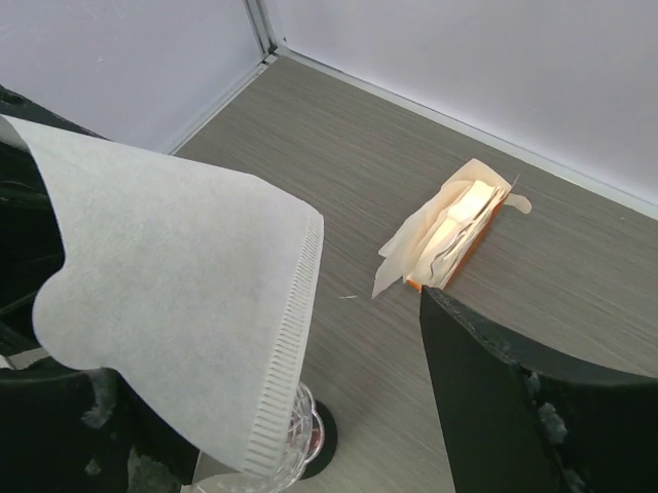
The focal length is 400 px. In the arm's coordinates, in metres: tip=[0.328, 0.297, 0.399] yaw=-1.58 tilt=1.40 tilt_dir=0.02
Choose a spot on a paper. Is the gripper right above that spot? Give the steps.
Paper: pixel (424, 254)
Going straight down, the gripper lands at: (380, 420)
Gap right in the image ≈ 0.066 m
Gap up in the image ≈ 0.180 m
Image right, in the arm's axes = (cos(yaw), sin(yaw)) = (cos(-1.58), sin(-1.58)) = (-0.009, -1.000)
Image up, in the arm's axes = (-sin(yaw), cos(yaw)) = (1.000, -0.009)
Move = gap right × image right + gap up × image up = 0.066 × (-0.009, -1.000) + 0.180 × (1.000, -0.009) = (0.179, -0.068) m
New position = tip + move = (0.328, 0.297) + (0.179, -0.068) = (0.507, 0.229) m
Length of the move = √(0.179² + (-0.068)²) = 0.191 m
Lined up (within 0.02 m)? 0.191 ≥ 0.02, so no
